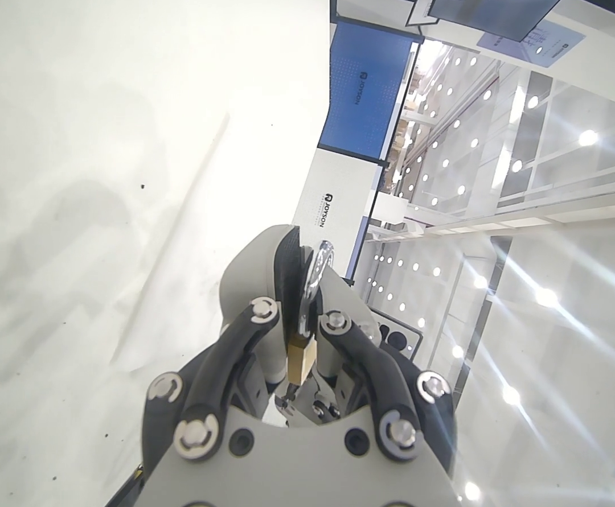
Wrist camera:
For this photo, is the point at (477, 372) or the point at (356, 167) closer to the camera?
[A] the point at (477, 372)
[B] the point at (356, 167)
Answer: [B]
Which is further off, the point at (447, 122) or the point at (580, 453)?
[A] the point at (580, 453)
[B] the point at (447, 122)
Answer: [B]
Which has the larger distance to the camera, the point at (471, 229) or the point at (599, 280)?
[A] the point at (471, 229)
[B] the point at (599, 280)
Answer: [A]
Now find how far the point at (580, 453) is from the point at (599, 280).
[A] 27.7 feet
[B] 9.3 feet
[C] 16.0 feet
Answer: [B]
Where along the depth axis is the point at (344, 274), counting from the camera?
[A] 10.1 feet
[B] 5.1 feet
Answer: [A]
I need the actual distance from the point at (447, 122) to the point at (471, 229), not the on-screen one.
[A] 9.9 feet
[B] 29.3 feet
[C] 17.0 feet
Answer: [A]
